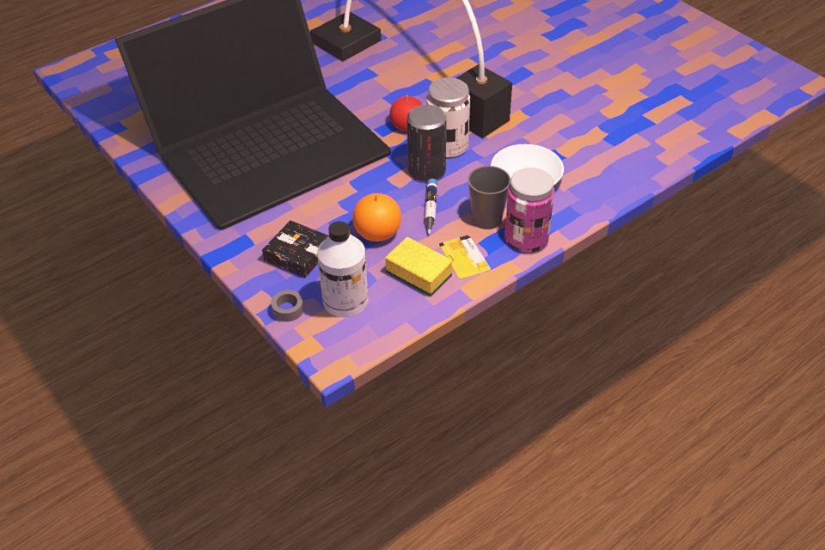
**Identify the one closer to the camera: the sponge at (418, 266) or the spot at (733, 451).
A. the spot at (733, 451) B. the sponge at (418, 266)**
B. the sponge at (418, 266)

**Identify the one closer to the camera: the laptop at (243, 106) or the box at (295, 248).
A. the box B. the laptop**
A. the box

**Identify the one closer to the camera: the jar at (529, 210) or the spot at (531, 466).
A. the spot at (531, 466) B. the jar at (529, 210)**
B. the jar at (529, 210)

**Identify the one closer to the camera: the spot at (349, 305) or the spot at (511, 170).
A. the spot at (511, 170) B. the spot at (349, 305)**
B. the spot at (349, 305)

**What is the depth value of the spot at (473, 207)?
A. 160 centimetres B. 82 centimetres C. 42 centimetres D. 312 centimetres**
A. 160 centimetres

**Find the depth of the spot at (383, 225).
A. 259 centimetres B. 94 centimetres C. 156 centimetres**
C. 156 centimetres

